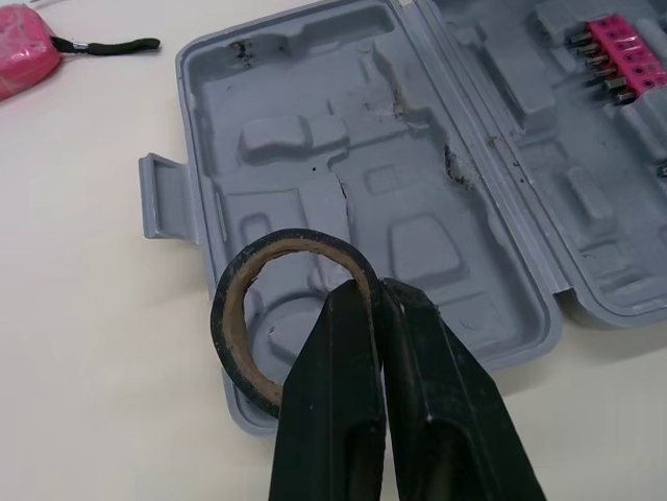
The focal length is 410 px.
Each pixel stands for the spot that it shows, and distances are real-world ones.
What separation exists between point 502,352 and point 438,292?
0.105 feet

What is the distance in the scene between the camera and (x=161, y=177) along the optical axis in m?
0.17

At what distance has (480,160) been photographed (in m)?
0.17

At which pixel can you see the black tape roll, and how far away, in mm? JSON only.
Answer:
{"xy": [280, 242], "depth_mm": 89}

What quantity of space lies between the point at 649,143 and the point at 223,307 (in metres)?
0.18

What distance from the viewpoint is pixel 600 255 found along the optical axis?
0.16 m

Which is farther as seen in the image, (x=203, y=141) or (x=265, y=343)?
(x=203, y=141)

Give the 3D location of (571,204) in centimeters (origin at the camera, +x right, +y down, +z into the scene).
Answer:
(9.7, -1.9, 16.8)

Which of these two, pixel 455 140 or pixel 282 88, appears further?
pixel 282 88

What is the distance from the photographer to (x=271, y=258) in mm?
90

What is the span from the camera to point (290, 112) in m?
0.20

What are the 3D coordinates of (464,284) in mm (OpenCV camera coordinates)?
(51, 13, 161)

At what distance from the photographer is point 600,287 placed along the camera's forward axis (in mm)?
152

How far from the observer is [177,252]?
0.19 meters

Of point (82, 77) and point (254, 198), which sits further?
point (82, 77)

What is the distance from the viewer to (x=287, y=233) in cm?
9.0

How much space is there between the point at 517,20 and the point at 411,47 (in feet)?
0.19

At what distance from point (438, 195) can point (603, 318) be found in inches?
3.04
